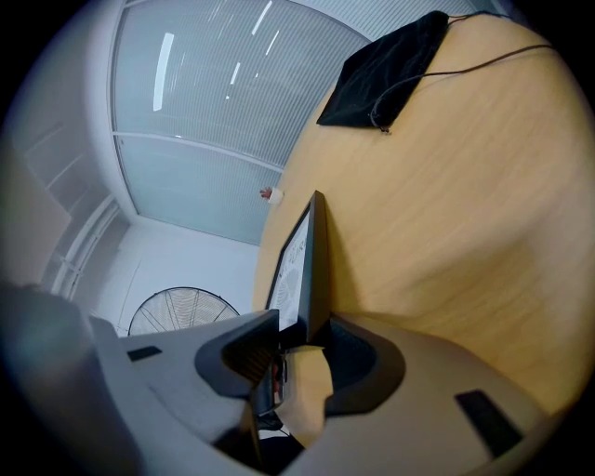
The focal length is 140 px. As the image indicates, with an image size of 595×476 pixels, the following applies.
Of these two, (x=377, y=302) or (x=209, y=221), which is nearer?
(x=377, y=302)

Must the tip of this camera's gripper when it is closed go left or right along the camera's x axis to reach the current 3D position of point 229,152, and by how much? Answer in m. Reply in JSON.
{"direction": "left", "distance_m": 0.526}

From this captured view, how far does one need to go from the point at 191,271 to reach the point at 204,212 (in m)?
0.746

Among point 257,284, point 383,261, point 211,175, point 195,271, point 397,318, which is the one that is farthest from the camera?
point 195,271

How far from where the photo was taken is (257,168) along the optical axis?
1056 mm

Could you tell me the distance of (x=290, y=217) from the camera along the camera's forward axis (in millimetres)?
366

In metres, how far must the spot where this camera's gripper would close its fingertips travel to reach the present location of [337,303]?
0.054

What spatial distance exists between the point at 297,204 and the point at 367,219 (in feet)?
0.789

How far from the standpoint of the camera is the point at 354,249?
134 millimetres

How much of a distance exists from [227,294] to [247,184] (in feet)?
4.141

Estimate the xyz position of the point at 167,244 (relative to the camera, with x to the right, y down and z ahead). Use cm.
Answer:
(-171.0, 3.7, 145.1)

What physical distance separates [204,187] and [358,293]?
4.937ft

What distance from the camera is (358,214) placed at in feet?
0.461

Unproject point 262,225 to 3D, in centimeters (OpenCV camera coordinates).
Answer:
(-42.2, -18.5, 162.1)

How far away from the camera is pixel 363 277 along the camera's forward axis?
0.115 metres

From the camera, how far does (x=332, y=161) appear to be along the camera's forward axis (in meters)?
0.226

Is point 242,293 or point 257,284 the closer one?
point 257,284

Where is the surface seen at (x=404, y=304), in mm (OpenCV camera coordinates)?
(70, 42, 76)

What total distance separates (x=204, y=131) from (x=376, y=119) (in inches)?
47.96

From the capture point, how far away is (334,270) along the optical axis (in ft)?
0.501

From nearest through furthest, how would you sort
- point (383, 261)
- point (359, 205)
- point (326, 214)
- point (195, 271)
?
point (383, 261) < point (359, 205) < point (326, 214) < point (195, 271)

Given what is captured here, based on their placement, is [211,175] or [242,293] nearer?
[211,175]

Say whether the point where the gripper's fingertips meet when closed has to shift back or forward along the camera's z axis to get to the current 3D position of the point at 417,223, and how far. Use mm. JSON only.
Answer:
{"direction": "back", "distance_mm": 25}

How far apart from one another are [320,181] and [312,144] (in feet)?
0.685

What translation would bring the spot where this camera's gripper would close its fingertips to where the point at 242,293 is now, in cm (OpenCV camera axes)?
(-68.1, 58.5, 149.2)

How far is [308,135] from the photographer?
46.6 cm

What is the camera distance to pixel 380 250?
4.17 inches
